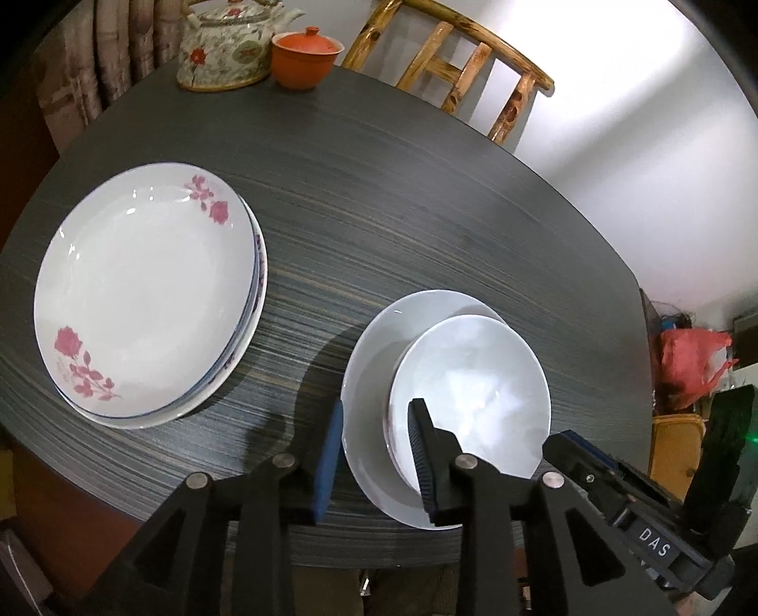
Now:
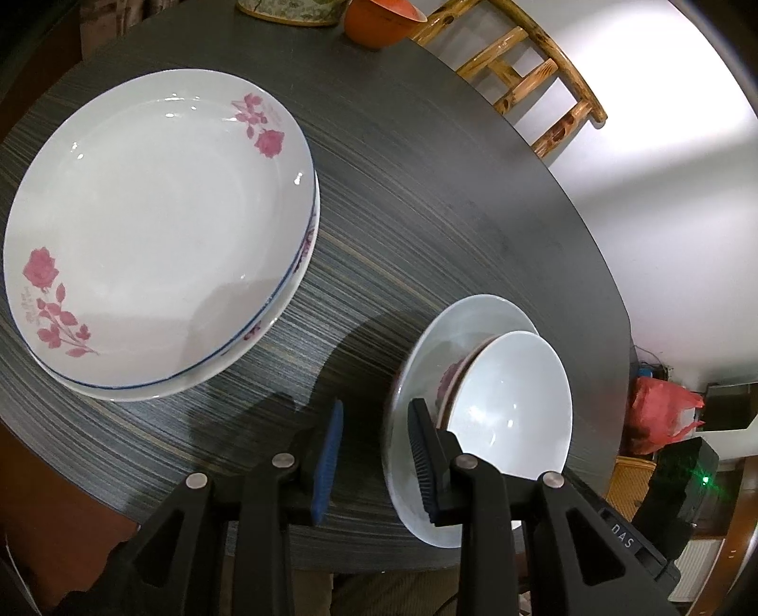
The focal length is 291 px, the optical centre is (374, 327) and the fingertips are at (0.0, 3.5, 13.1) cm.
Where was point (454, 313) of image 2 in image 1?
[394, 312]
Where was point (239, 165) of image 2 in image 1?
[200, 235]
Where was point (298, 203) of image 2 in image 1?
[247, 256]
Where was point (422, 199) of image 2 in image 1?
[371, 219]
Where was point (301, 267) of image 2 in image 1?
[259, 304]
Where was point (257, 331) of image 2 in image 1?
[233, 360]
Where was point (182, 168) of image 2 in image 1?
[159, 246]
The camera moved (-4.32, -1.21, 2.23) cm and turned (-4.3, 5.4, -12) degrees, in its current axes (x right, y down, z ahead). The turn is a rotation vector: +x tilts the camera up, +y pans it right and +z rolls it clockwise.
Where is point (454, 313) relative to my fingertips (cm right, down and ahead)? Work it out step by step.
Match in image 1: (394, 312)
Lens distortion: small
Without the rotation = (394, 312) rotated by (4.3, -5.4, 12) degrees = (372, 292)
Parallax in x = 372 − 454 = -82 px
Pixels from centre = 372 − 374 = -2 px
Depth = (focal length × move right − pixels from centre × move ahead) / parallax = (291 × (-4.32) − (-2) × 2.23) / (-82) = (-1257.12 − (-4.46)) / (-82) = -1252.66 / (-82) = 15.3 cm
Right of the camera ≈ 4.4 cm
Down from the camera ≈ -0.7 cm
From the fingertips = (right, down, depth) − fingertips = (4.4, -0.7, 15.3) − (0.0, 3.5, 13.1) = (4.4, -4.2, 2.2) cm
Would closing now pinch that exact spot? no
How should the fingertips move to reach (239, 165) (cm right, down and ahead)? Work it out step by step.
Match in image 1: (200, 235)
Lens distortion: too large to triangulate
Depth ≈ 13.4 cm
Right of the camera ≈ -7.6 cm
Down from the camera ≈ -9.2 cm
From the fingertips = (right, down, depth) − fingertips = (-7.6, -9.2, 13.4) − (0.0, 3.5, 13.1) = (-7.6, -12.7, 0.3) cm
Would closing now pinch that exact spot? no
